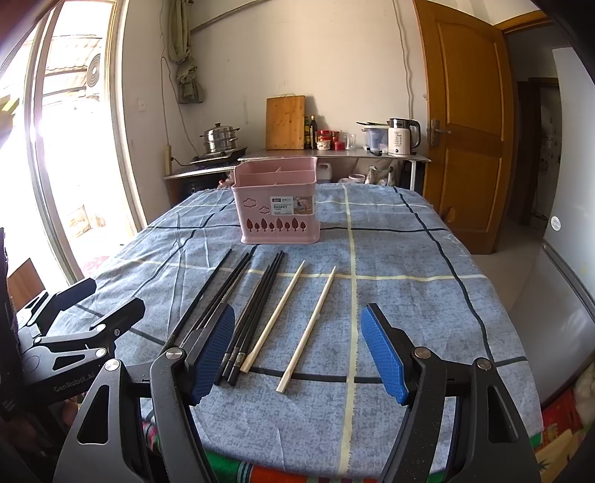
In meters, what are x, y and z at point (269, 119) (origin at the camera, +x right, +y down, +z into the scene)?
(-0.206, -1.022, 1.579)

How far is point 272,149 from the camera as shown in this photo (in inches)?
65.96

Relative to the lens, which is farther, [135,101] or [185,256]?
[135,101]

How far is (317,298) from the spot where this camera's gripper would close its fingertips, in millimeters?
161

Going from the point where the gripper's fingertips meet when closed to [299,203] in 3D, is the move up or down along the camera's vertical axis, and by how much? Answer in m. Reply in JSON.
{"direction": "up", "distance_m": 0.113}

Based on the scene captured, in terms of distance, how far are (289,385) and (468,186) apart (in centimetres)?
172.9

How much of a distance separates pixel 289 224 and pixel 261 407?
304 mm

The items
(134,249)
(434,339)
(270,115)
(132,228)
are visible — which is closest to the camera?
(434,339)

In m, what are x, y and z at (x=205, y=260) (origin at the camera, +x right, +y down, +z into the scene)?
(-0.160, 0.019, 0.384)

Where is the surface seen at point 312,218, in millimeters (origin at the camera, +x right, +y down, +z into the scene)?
(29, -54, 395)

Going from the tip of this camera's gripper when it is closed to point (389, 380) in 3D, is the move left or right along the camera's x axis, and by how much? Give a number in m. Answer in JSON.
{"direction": "right", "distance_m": 0.036}

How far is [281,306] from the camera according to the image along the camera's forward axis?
0.28 metres

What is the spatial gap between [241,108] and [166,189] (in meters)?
0.90

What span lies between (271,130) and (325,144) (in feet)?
1.47

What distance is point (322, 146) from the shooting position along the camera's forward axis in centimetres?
154.0

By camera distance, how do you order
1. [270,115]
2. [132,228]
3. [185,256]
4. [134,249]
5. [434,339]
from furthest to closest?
1. [270,115]
2. [132,228]
3. [134,249]
4. [185,256]
5. [434,339]

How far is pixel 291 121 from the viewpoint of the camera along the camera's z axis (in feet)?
5.08

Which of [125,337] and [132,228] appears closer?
[125,337]

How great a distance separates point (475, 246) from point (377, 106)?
1366mm

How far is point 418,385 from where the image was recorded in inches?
2.30

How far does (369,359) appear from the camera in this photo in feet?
0.66

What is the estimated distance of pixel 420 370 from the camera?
0.216 feet

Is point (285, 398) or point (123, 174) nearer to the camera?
point (285, 398)

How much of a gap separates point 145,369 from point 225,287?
25.1cm

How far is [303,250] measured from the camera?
1.275 feet

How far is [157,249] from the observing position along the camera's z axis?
17.10 inches

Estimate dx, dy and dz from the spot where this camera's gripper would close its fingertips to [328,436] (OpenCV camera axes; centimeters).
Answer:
(2.5, 11.5, 0.9)
